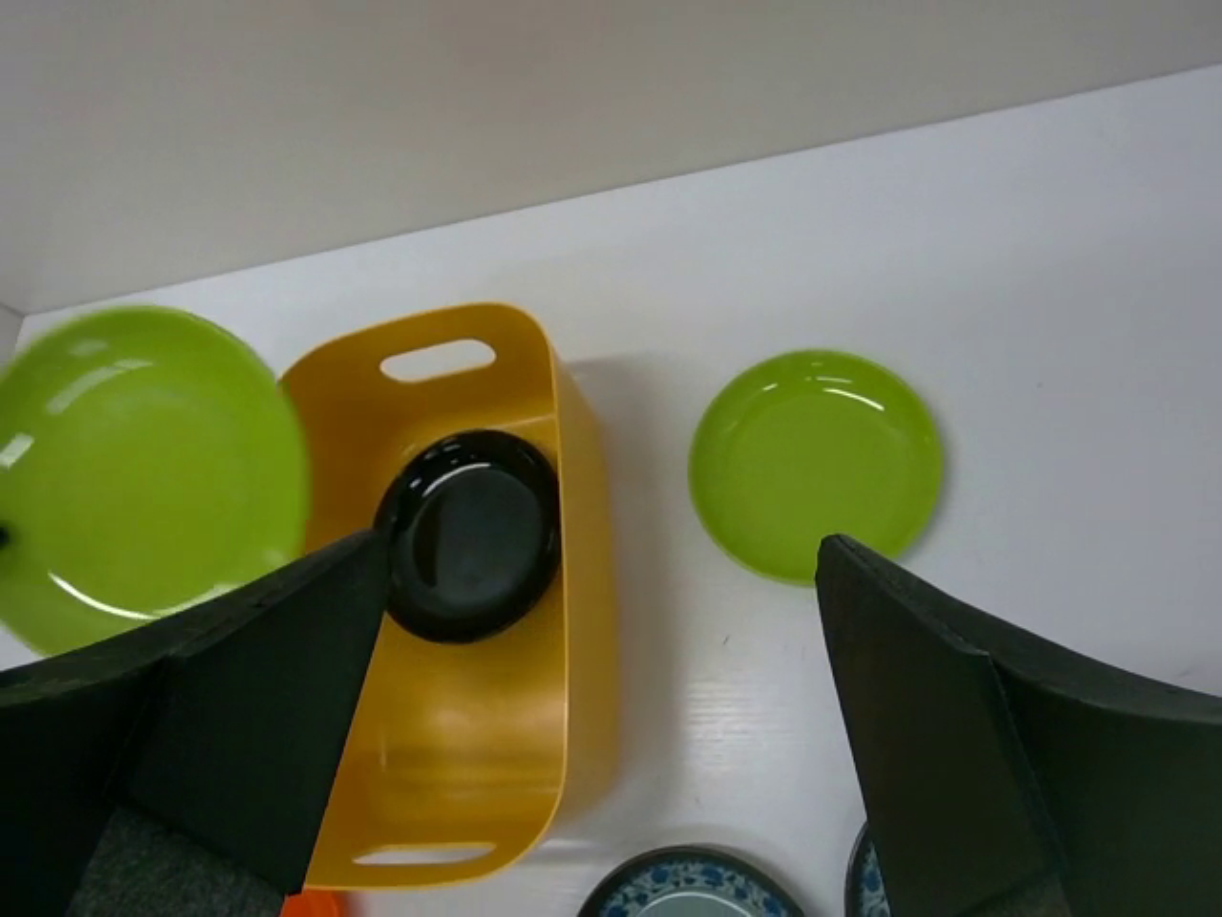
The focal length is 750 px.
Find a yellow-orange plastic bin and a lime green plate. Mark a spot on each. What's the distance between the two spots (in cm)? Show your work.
Yellow-orange plastic bin: pixel (482, 740), depth ≈ 47.9 cm
Lime green plate: pixel (816, 447), depth ≈ 47.4 cm
Difference across the image ≈ 28.3 cm
Depth difference = 47.9 − 47.4 = 0.5 cm
Straight-line distance = √(difference across the image² + depth difference²) = √(28.3² + 0.5²) = 28.3 cm
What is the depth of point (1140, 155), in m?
0.476
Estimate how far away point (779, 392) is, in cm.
49.0
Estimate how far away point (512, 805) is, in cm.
45.5
